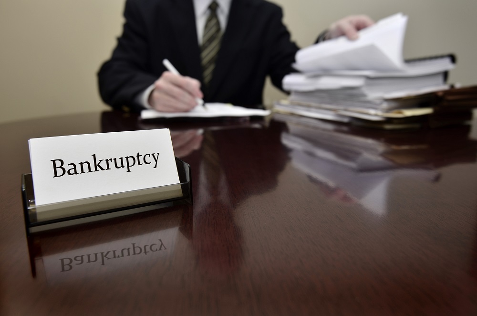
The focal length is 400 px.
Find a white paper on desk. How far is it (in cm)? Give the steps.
Location: (207, 111)
Edge pixels: (140, 113), (269, 110)
Size in pixels = sqrt((269 - 140)^2 + (113 - 110)^2) = 129 px
Actual size: about 25.9 cm
Depth = focal length * actual size / size in pixels = 400 * 25.9 / 129 = 80.3 cm
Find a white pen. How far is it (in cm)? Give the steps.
Location: (176, 72)
Edge pixels: (163, 59), (205, 108)
Size in pixels = sqrt((205 - 163)^2 + (108 - 59)^2) = 65 px
Actual size: about 12.9 cm
Depth = focal length * actual size / size in pixels = 400 * 12.9 / 65 = 79.4 cm
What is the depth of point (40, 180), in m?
0.338
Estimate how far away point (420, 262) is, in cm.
31.2
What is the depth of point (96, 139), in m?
0.352
